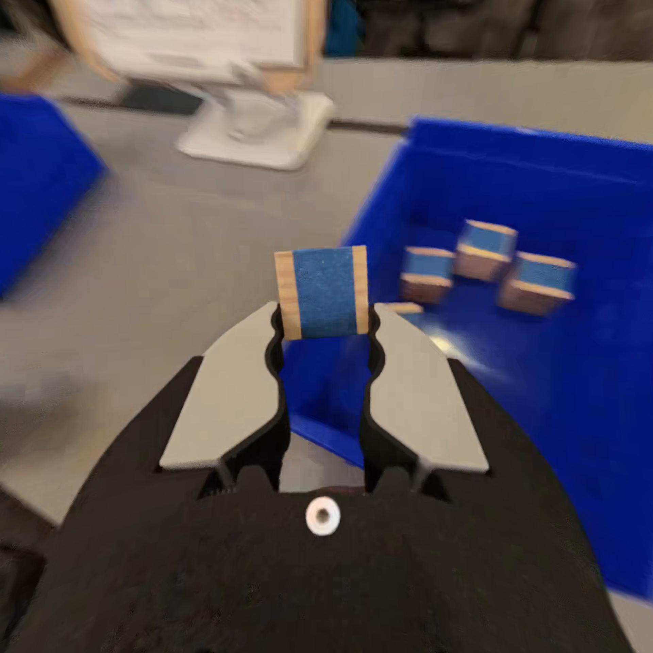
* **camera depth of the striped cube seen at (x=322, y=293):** 12.0 cm
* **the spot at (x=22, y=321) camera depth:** 36.8 cm
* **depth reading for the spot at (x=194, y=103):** 51.0 cm
